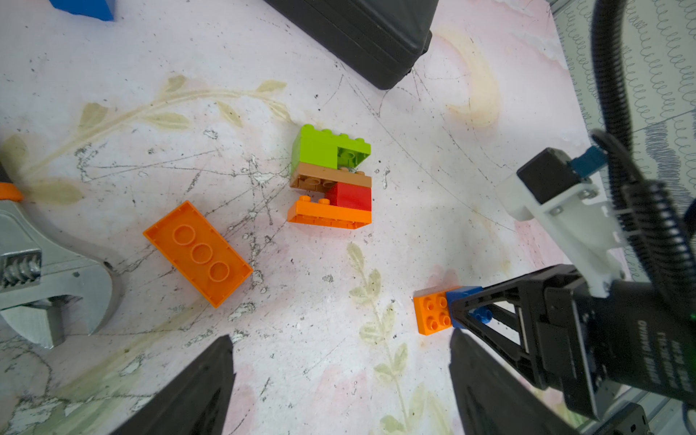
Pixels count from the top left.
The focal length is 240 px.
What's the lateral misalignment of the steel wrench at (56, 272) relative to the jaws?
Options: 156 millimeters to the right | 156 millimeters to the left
156 millimeters to the left
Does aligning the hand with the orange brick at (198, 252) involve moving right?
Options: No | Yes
No
